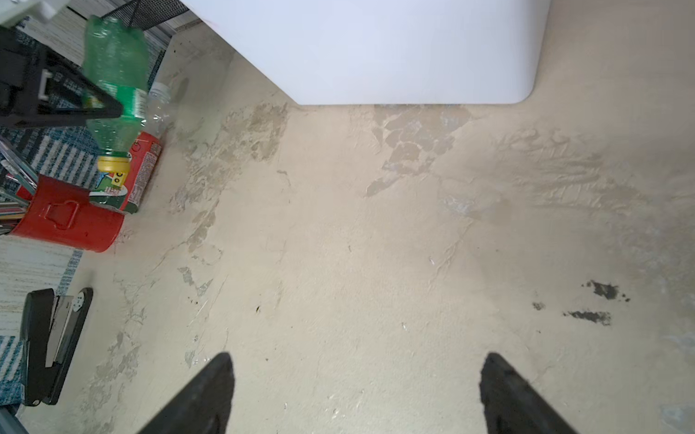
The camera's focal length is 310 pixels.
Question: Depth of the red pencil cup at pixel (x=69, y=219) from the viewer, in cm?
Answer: 48.0

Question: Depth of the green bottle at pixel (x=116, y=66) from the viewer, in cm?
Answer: 37.3

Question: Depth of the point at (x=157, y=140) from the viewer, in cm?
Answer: 53.6

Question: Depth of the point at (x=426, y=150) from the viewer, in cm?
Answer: 28.3

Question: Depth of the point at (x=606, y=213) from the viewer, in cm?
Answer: 20.2

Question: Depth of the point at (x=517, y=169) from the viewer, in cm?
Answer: 23.7

